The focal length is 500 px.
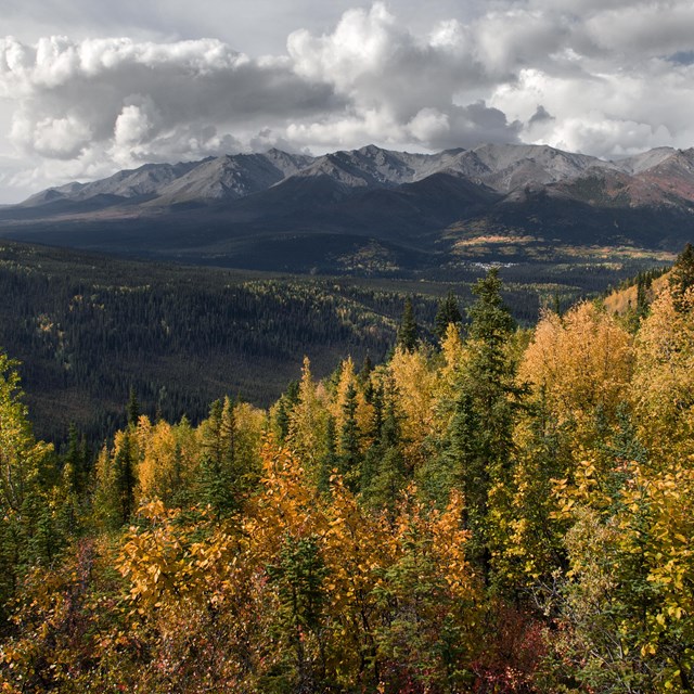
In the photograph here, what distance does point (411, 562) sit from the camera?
1406 cm

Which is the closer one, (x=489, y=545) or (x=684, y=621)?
(x=684, y=621)

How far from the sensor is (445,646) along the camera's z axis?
13031 mm

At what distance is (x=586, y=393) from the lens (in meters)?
37.3

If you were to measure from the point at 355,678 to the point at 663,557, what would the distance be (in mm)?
8633

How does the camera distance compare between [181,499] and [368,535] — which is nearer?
[368,535]

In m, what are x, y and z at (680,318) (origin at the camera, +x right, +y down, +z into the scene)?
(19.65, -1.69, 29.52)

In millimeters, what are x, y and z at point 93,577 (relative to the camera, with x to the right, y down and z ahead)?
(-12307, 11200, 24344)

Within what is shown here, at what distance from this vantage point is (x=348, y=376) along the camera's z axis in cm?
6956

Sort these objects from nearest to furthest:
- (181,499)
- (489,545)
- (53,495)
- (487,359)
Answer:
(489,545) → (487,359) → (181,499) → (53,495)

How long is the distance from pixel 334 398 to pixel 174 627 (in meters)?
67.0

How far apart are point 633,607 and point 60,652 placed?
13642mm

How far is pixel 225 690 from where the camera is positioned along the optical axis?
10180 mm

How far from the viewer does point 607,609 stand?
11148 millimetres

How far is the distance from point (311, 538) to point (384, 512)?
4.71 meters

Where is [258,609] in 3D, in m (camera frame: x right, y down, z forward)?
(-2.12, 6.32, 12.03)

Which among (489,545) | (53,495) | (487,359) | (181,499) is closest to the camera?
(489,545)

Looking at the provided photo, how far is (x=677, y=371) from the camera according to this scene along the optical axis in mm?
25812

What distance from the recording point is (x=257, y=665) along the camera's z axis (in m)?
11.5

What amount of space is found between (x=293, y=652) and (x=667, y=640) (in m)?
8.96

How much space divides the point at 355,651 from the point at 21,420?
26.8 meters

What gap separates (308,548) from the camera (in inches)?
504

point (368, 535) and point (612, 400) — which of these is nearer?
point (368, 535)
